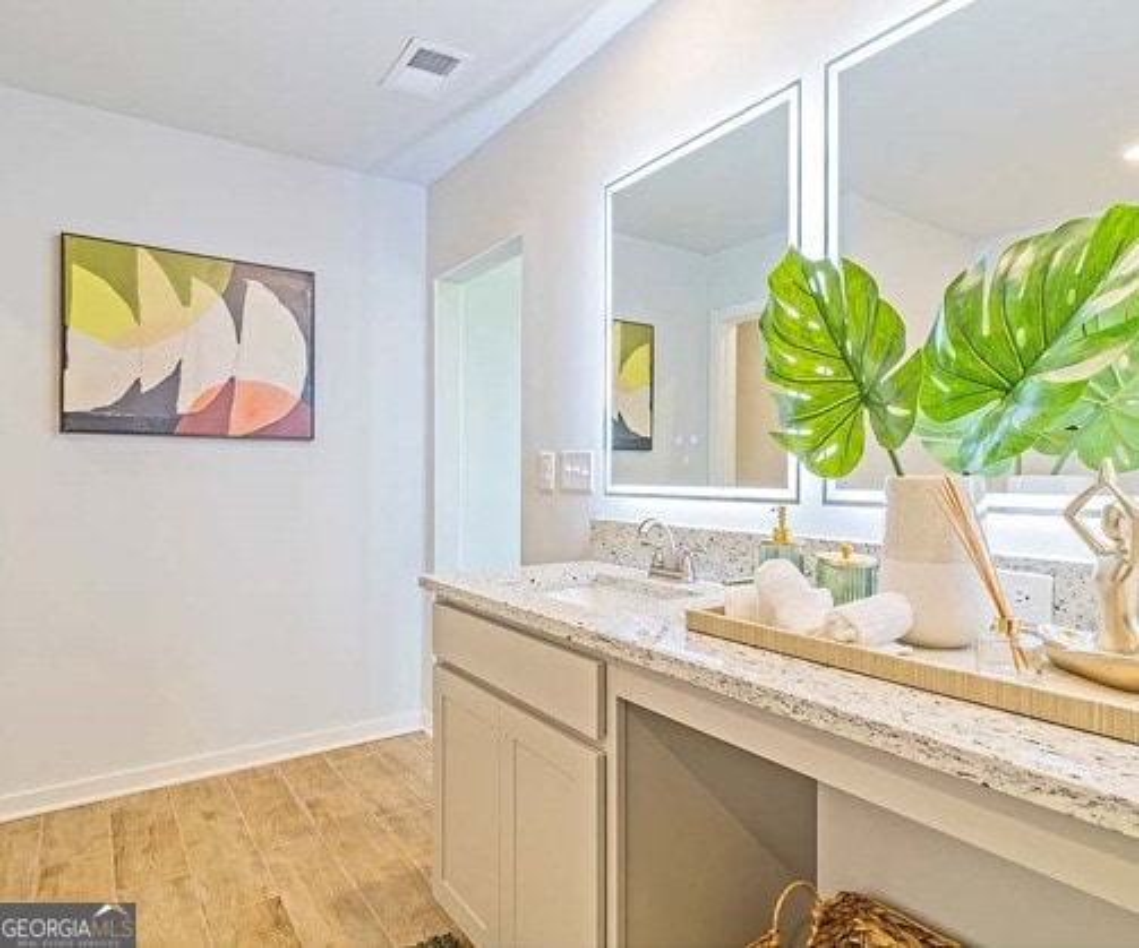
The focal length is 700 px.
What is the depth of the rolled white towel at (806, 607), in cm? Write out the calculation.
Edges: (772, 609), (832, 609)
Real size ≈ 8.8 cm
Size in pixels = 832 − 772 = 60 px
Depth = focal length × real size / size in pixels = 700 × 8.8 / 60 = 102.7 cm
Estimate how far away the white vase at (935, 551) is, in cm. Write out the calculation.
Edges: (920, 474), (942, 649)
Real size ≈ 24.4 cm
Size in pixels = √((942 − 920)² + (649 − 474)²) = 176 px
Depth = focal length × real size / size in pixels = 700 × 24.4 / 176 = 97.0 cm
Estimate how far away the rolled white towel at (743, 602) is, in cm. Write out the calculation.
Edges: (741, 583), (741, 620)
Real size ≈ 5.9 cm
Size in pixels = 620 − 583 = 37 px
Depth = focal length × real size / size in pixels = 700 × 5.9 / 37 = 111.6 cm
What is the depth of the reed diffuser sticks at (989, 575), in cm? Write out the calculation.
Edges: (942, 478), (1028, 671)
Real size ≈ 28.7 cm
Size in pixels = √((1028 − 942)² + (671 − 478)²) = 211 px
Depth = focal length × real size / size in pixels = 700 × 28.7 / 211 = 95.2 cm
